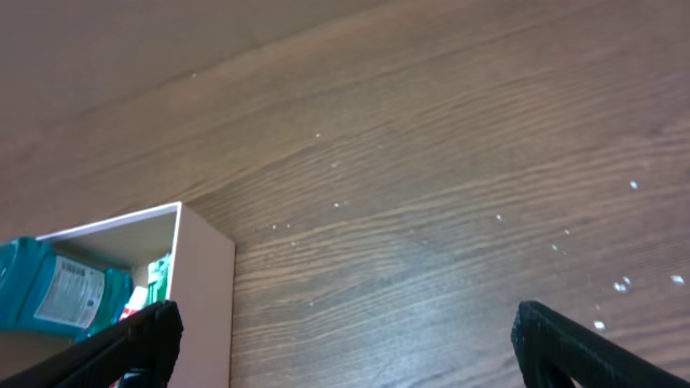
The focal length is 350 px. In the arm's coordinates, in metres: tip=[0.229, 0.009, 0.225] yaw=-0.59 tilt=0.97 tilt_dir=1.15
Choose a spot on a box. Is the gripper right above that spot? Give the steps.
Box: at (125, 241)
Going straight down, the gripper lands at: (409, 371)
Error right in the picture: about -0.281 m
Error up in the picture: about 0.118 m
Picture right, in the arm's axes = (cos(yaw), sin(yaw)) = (cos(-0.59), sin(-0.59)) = (0.831, -0.556)
Picture up, in the arm's axes = (-sin(yaw), cos(yaw)) = (0.556, 0.831)
Move = error right * picture right + error up * picture up = -0.281 * (0.831, -0.556) + 0.118 * (0.556, 0.831) = (-0.168, 0.254) m
Goal = tip + move = (0.229, 0.009) + (-0.168, 0.254) = (0.061, 0.263) m
Distance to move = sqrt((-0.168)^2 + 0.254^2) = 0.305 m
Lined up (within 0.02 m)? 0.305 >= 0.02, so no
